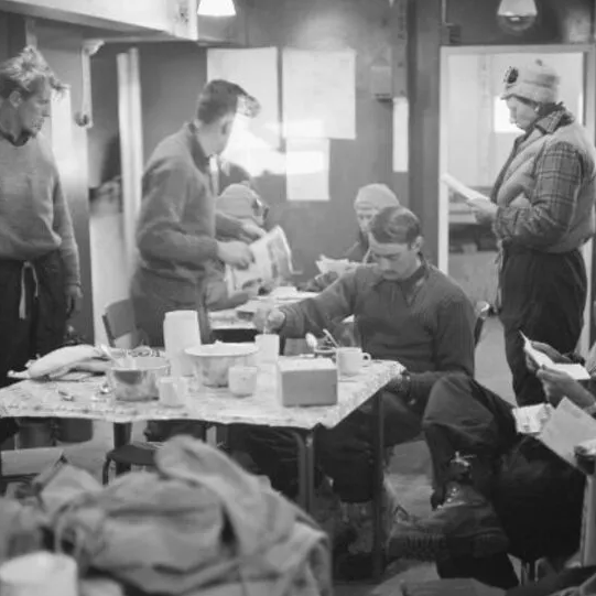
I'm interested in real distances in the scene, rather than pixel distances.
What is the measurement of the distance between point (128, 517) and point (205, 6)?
5.51 meters

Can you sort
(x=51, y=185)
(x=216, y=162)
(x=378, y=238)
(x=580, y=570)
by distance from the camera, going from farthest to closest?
(x=216, y=162) > (x=51, y=185) > (x=378, y=238) > (x=580, y=570)

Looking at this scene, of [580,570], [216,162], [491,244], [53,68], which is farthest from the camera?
[491,244]

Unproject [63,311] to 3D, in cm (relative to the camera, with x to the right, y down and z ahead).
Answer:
(-108, 6, 585)

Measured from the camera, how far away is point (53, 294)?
19.0 ft

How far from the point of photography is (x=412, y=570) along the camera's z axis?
15.2ft

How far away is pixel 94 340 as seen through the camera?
7.83 metres

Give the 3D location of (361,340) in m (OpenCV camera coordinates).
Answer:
(0.25, 0.17, 5.01)

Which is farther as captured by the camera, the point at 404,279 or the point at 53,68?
the point at 53,68

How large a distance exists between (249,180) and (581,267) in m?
3.53

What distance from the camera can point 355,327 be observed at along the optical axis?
5041mm

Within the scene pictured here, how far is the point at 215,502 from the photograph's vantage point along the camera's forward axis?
85.2 inches

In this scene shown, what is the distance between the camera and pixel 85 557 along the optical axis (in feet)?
6.78

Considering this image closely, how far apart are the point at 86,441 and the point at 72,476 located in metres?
4.39

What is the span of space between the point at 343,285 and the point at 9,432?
1686 mm

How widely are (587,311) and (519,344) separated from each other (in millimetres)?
3197

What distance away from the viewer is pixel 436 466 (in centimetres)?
380

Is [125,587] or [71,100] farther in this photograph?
[71,100]

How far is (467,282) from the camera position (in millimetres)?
10909

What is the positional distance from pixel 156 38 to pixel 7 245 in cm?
277

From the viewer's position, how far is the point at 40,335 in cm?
576

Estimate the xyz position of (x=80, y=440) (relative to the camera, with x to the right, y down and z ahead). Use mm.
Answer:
(-1139, 747, 6682)

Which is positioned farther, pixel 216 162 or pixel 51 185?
pixel 216 162
